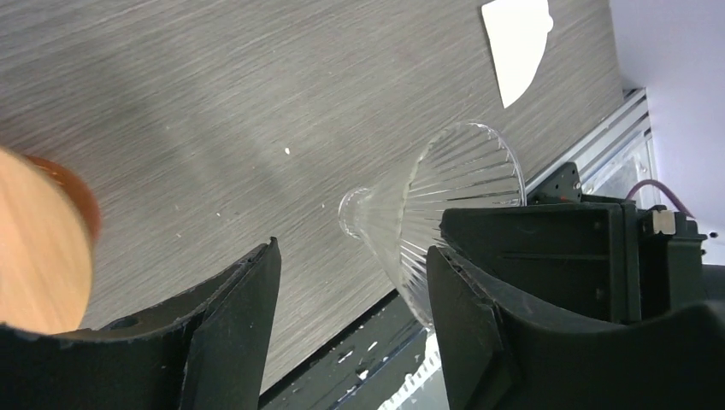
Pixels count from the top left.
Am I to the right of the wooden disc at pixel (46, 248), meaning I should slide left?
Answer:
Yes.
